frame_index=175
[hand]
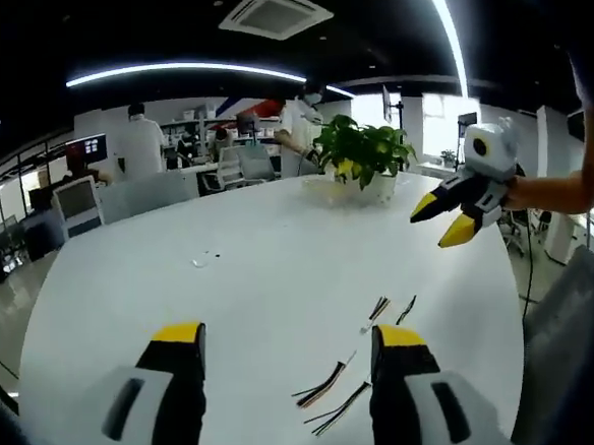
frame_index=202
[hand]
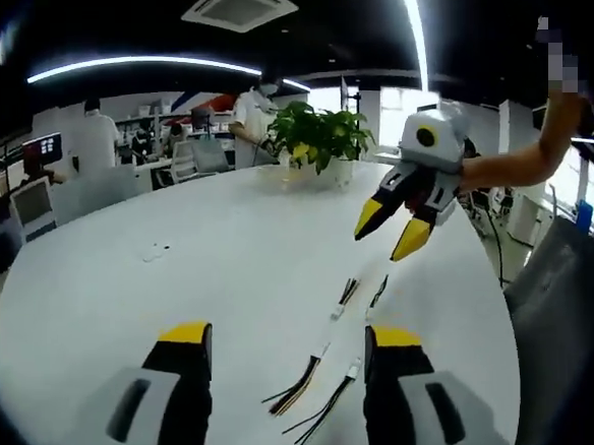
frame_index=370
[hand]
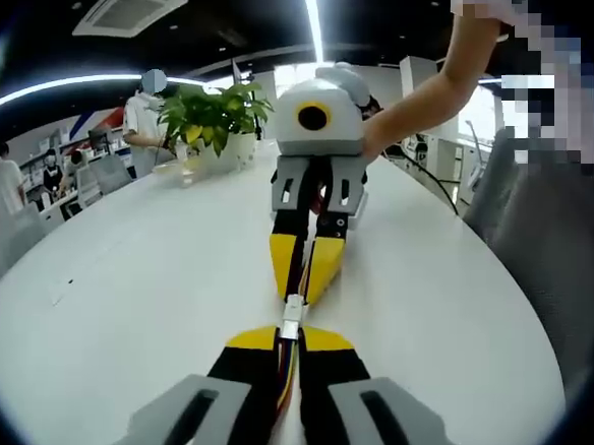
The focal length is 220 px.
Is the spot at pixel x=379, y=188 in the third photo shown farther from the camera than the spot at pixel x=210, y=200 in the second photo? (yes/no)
No
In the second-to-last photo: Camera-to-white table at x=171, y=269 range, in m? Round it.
0.3
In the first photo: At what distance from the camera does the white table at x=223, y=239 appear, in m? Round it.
0.5
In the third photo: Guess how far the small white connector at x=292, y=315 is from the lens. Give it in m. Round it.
0.1
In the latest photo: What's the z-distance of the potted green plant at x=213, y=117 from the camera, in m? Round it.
0.5
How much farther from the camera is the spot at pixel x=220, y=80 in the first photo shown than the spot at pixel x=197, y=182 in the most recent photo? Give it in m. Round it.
3.8
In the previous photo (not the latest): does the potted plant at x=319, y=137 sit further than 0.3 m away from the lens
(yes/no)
Yes
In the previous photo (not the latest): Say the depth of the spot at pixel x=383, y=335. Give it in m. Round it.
0.1
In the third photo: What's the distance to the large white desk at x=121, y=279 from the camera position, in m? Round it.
0.2
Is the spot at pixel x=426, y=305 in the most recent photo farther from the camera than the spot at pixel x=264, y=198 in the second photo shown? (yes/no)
No
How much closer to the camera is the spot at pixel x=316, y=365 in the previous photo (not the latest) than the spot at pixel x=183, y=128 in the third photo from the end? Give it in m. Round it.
4.3
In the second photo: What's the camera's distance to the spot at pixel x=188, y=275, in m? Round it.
0.3
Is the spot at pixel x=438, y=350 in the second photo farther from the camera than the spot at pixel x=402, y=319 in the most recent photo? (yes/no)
Yes
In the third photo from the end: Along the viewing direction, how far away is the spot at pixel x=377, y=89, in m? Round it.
4.5
